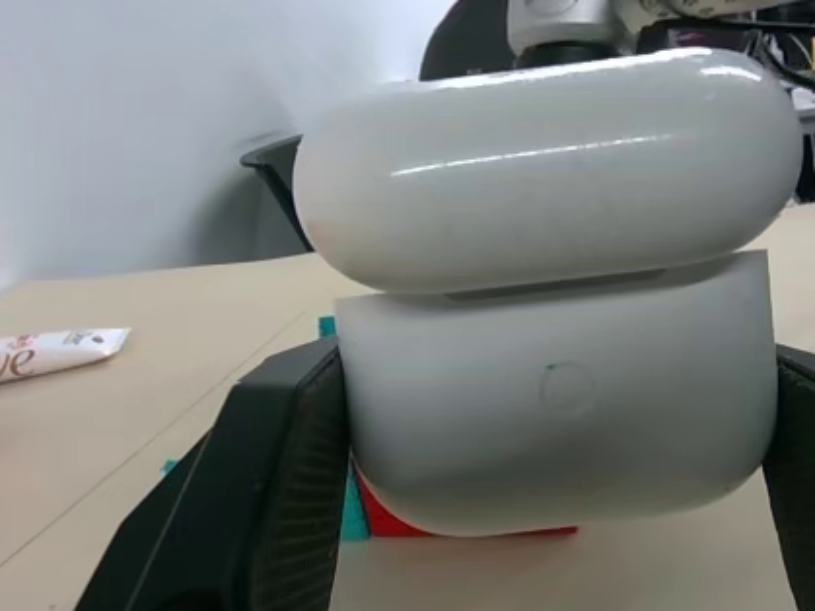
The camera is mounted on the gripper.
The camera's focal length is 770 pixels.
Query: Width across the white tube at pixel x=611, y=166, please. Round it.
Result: 1 in.
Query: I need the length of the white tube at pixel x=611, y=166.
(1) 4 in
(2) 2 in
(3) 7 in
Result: 2
